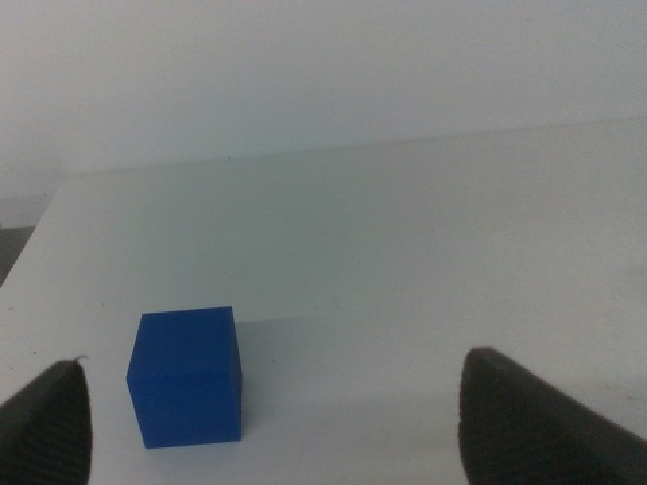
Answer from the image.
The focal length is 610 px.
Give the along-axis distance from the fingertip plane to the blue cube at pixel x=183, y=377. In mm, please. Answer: Roughly 146 millimetres ahead of the tips.
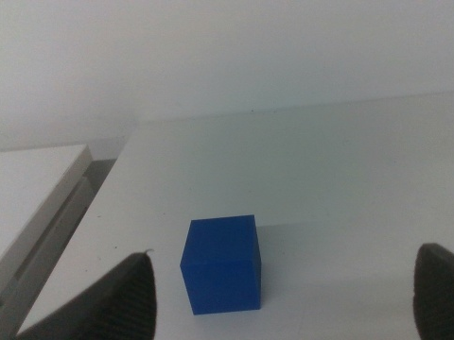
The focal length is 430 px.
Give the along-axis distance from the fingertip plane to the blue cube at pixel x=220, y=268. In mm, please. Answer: Roughly 146 millimetres ahead of the tips.
